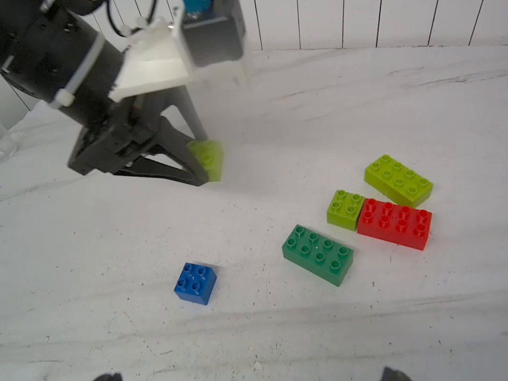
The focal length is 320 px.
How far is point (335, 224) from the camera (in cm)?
35.1
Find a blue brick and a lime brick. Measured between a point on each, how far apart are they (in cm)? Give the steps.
Blue brick: at (192, 289), depth ≈ 31.3 cm
Lime brick: at (390, 177), depth ≈ 34.9 cm
Offset in the image plane ≈ 23.7 cm
Depth offset = 34.9 − 31.3 = 3.6 cm
Total distance = √(offset in the image plane² + depth offset²) = √(23.7² + 3.6²) = 24.0 cm
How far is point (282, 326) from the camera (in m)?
0.297
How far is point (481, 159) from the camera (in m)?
0.363
